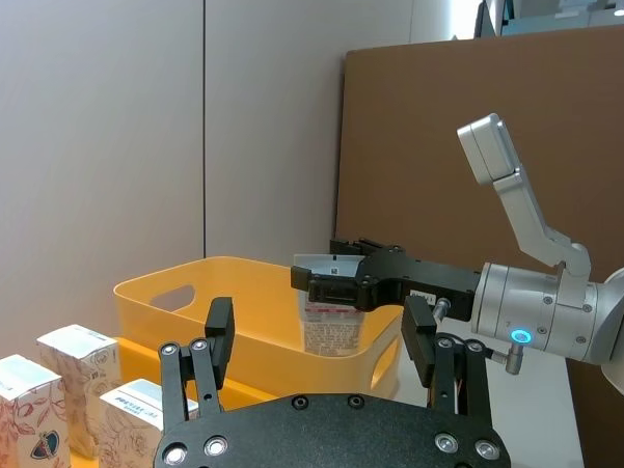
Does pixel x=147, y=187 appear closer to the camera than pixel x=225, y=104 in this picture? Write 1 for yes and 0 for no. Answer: 1
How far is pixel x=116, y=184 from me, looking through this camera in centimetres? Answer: 47.3 cm
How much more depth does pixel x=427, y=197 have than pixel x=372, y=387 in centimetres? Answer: 49.5 cm
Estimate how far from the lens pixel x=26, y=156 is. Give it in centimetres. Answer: 38.1 cm
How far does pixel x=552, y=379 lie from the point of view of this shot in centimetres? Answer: 55.1 cm
